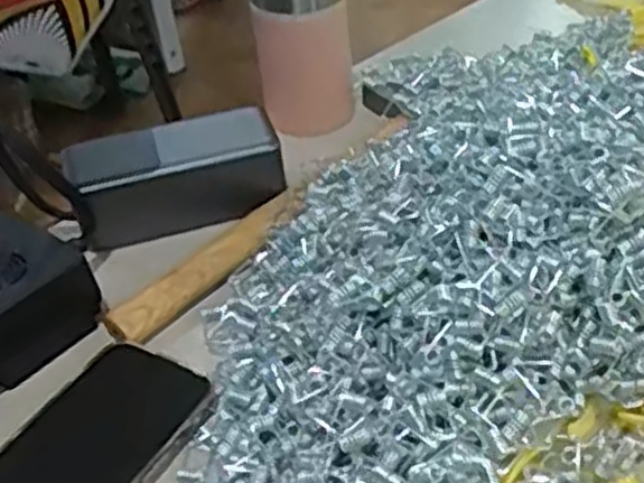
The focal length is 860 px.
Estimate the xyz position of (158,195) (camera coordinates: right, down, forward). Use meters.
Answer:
(-0.098, -0.027, 0.538)

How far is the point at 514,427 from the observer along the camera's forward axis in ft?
1.22

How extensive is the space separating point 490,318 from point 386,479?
0.09m

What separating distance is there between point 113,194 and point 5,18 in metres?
1.04

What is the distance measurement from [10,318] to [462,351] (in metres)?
0.23

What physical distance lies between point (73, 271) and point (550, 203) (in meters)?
0.25

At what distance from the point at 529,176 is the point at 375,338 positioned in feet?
0.37

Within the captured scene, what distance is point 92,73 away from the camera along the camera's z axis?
206.8 cm

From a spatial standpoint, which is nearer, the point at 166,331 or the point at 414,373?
the point at 414,373

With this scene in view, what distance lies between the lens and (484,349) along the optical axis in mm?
384

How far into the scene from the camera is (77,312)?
468mm

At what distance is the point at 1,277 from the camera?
0.46m

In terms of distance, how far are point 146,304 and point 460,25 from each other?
1.413 ft

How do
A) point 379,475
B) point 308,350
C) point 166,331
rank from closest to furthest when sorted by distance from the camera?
point 379,475, point 308,350, point 166,331

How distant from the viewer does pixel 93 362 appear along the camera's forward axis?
1.542 ft

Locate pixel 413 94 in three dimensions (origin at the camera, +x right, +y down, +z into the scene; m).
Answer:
(0.067, -0.106, 0.625)

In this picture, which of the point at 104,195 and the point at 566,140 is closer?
the point at 566,140

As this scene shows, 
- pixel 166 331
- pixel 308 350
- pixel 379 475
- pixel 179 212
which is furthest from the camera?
pixel 179 212

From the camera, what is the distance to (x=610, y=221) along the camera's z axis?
0.40 metres

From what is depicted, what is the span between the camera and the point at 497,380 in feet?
1.25

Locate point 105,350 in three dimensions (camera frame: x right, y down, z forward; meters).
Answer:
(-0.115, 0.059, 0.471)

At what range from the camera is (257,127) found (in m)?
0.56

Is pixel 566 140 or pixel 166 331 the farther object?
pixel 166 331
